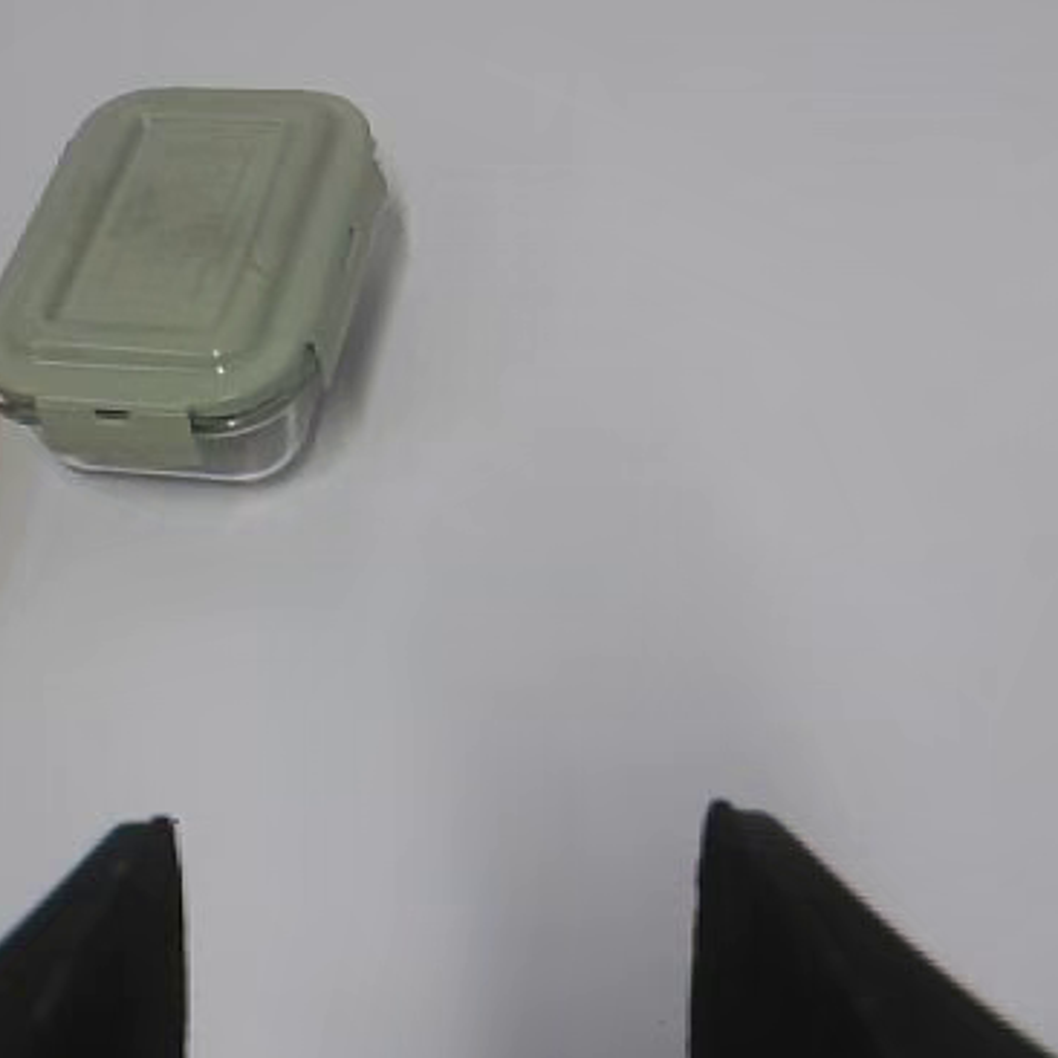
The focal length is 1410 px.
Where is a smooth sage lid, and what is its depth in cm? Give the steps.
Location: (174, 281)
Opposite edges: (29, 225), (347, 315)
Size in the image = sqrt((347 - 29)^2 + (315 - 225)^2) = 330 px
Physical size: about 10.6 cm
Distance = focal length * physical size / size in the image = 1410 * 10.6 / 330 = 45.3 cm
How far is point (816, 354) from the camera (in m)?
0.457
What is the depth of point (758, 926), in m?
0.100
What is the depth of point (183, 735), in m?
0.401
